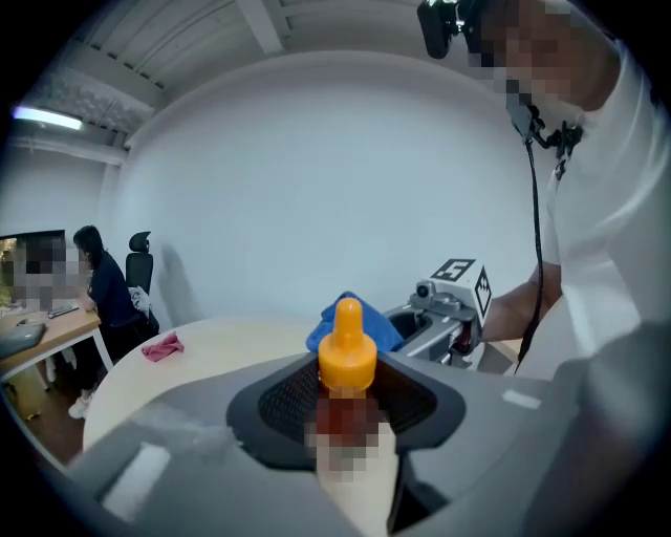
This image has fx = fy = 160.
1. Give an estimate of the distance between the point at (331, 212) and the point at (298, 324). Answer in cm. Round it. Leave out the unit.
63
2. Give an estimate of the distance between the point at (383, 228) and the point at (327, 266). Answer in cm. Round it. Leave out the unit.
38
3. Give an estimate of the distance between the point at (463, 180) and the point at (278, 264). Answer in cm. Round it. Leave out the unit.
127
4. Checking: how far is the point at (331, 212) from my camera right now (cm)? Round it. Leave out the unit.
85
